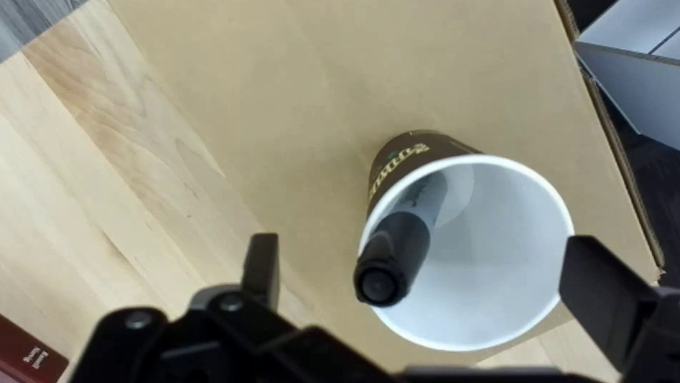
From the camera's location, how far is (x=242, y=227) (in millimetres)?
416

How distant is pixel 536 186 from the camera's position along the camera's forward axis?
8.31 inches

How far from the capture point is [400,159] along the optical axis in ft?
0.82

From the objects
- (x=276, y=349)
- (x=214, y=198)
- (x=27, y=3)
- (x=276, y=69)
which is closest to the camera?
(x=276, y=349)

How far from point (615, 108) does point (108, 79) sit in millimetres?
1238

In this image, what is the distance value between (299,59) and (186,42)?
0.202 feet

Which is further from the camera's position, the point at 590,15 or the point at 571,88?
the point at 590,15

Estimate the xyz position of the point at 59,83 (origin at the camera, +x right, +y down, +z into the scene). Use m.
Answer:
(-0.202, -0.078, 0.374)

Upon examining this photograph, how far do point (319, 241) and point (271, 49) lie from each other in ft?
0.39

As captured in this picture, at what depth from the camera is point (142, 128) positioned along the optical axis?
0.39 metres

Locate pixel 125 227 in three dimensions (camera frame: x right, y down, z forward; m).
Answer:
(-0.171, 0.029, 0.413)

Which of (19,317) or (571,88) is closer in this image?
(571,88)

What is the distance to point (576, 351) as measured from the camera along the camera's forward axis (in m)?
0.46

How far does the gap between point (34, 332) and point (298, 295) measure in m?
0.23

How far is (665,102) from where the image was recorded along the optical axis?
3.339ft

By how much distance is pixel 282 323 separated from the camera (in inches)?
4.16

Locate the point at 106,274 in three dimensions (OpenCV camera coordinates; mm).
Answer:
(-192, 69, 426)

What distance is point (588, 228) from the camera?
13.20 inches

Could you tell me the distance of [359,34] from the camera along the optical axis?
11.36 inches

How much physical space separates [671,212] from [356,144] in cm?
136.5

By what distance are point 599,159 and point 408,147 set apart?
0.439ft

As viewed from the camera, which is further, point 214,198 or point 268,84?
point 214,198

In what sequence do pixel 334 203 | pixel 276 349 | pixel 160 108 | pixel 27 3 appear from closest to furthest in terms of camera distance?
1. pixel 276 349
2. pixel 334 203
3. pixel 160 108
4. pixel 27 3
